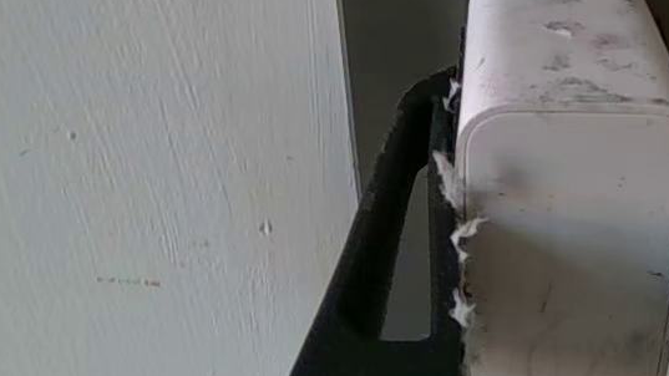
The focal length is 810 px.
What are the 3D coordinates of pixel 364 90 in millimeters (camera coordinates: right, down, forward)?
(5, -17, 138)

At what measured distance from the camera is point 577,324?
103mm

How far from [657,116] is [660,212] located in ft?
0.042

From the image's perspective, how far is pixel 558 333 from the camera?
10.4cm

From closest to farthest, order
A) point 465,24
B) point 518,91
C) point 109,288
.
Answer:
point 518,91 < point 465,24 < point 109,288

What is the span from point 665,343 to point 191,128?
9.3cm

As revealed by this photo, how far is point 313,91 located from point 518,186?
6.0cm

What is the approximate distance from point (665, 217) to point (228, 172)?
8.8cm

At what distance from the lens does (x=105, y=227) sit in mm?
169

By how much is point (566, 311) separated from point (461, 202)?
0.82 inches

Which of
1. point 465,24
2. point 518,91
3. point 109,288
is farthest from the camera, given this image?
point 109,288

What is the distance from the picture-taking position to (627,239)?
0.096 metres

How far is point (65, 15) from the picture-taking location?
148 mm

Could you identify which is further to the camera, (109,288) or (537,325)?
(109,288)

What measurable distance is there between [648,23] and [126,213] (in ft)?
0.347

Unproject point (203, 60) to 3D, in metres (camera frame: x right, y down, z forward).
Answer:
(-0.022, -0.023, 0.148)

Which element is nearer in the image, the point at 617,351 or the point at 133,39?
the point at 617,351

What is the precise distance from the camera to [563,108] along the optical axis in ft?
0.294

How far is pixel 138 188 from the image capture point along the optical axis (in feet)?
0.536

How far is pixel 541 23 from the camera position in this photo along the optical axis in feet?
0.352

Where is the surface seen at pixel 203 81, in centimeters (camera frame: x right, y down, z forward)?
(-2.3, -1.9, 15.0)

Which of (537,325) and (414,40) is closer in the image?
(537,325)

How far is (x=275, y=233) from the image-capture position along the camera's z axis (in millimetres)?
164
